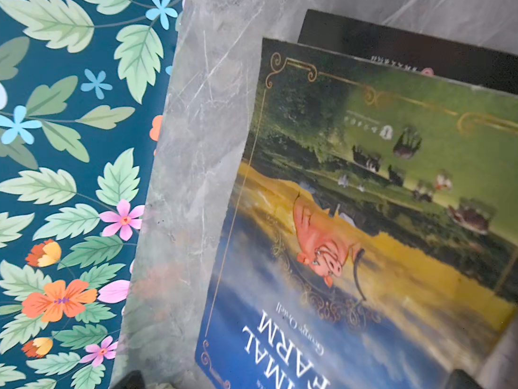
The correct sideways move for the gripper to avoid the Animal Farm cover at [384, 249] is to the left.
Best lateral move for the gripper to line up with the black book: right.
